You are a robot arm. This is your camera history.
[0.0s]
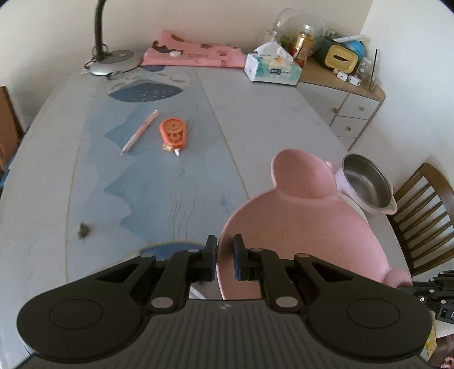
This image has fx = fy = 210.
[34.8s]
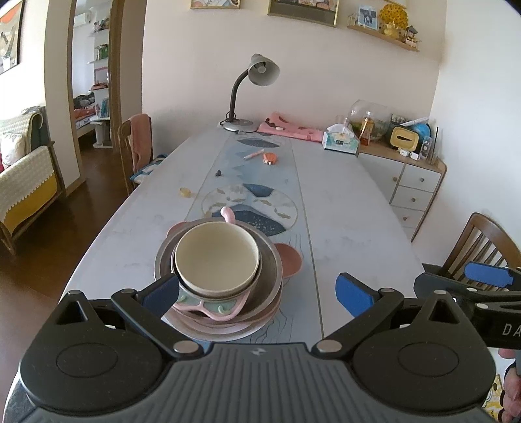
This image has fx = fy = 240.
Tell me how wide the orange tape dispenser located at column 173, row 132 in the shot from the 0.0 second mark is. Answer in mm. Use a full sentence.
Edge to edge, the orange tape dispenser located at column 173, row 132 in the shot from the 0.0 second mark spans 47 mm.
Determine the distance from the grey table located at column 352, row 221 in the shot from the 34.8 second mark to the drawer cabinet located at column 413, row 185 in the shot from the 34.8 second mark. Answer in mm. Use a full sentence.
A string stretched from the grey table located at column 352, row 221 in the shot from the 34.8 second mark to the drawer cabinet located at column 413, row 185 in the shot from the 34.8 second mark would measure 848 mm.
